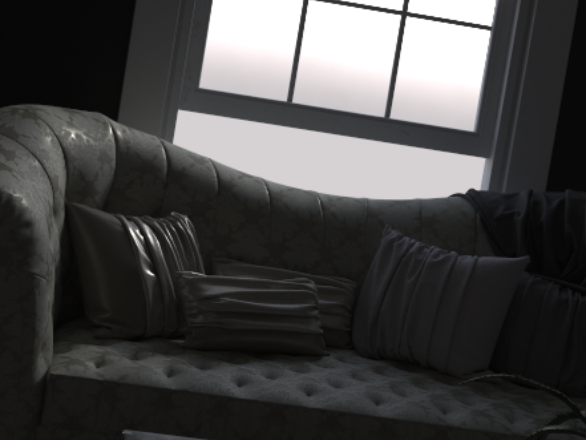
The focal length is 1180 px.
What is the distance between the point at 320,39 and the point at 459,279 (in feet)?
4.43

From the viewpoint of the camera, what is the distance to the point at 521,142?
16.6 feet

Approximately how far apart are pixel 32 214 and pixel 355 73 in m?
2.06

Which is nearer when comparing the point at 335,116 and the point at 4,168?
the point at 4,168

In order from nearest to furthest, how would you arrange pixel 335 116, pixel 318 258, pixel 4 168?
1. pixel 4 168
2. pixel 318 258
3. pixel 335 116

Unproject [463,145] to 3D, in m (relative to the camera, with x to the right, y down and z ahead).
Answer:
(0.73, -0.32, 5.10)

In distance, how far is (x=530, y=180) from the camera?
5.08 meters

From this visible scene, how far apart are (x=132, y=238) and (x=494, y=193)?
152 cm

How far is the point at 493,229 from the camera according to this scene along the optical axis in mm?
4473

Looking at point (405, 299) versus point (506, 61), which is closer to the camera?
point (405, 299)

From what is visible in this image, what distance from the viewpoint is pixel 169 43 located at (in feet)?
15.6

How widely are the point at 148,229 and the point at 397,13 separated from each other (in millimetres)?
1659

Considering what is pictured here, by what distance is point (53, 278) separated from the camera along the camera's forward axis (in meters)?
3.53

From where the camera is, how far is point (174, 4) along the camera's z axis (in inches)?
186

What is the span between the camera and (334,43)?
16.3 feet

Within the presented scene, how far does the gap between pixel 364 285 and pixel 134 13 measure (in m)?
1.45

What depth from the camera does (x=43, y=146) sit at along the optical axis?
374 cm

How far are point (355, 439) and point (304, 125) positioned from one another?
1.81 metres

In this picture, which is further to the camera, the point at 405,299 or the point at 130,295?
the point at 405,299

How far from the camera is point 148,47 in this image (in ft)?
15.5

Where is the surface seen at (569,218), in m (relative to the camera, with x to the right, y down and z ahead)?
(1.02, -0.01, 4.46)

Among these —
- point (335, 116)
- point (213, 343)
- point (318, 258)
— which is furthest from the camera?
point (335, 116)

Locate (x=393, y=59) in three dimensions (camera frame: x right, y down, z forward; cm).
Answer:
(43, -69, 503)
